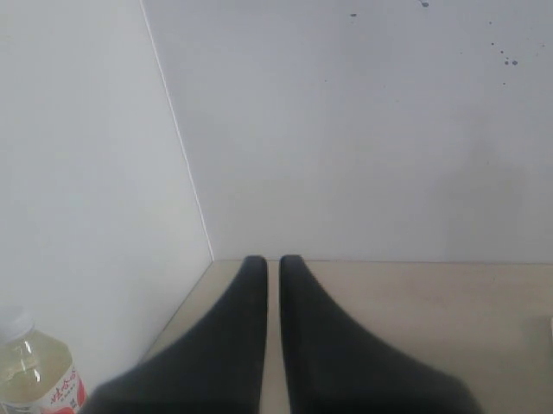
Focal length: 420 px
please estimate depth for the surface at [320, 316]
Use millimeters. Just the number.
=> 79
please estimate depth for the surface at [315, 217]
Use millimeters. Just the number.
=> 739
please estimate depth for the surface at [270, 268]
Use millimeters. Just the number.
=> 786
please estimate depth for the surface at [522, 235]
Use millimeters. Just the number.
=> 656
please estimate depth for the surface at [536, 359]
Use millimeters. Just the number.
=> 516
